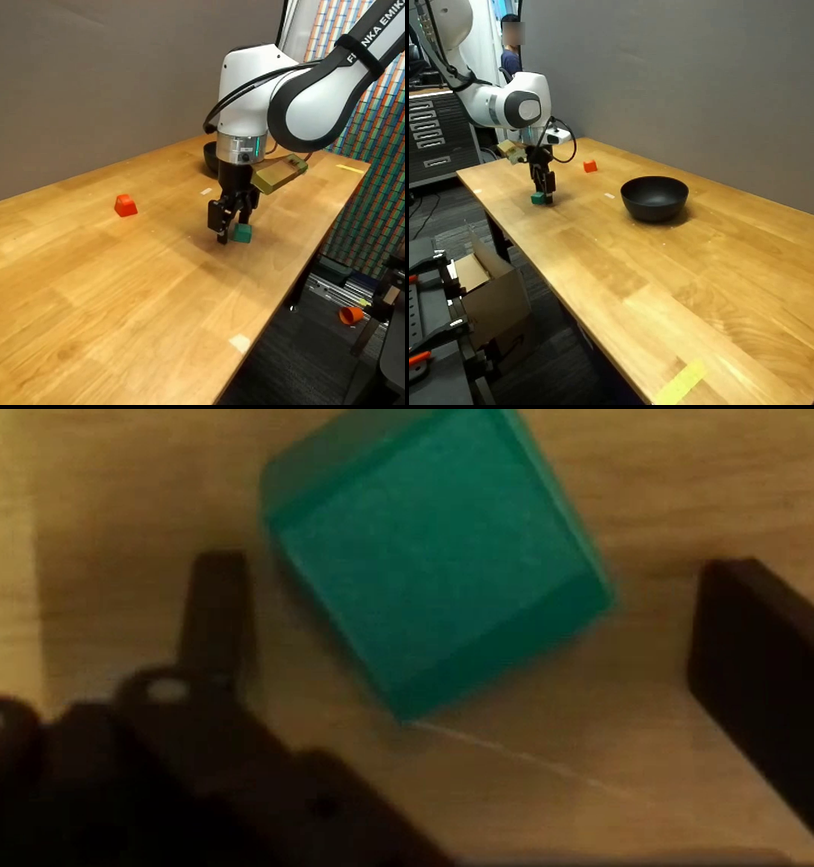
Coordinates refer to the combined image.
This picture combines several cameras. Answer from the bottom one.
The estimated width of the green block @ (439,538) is 3 cm.
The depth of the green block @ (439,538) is 14 cm.
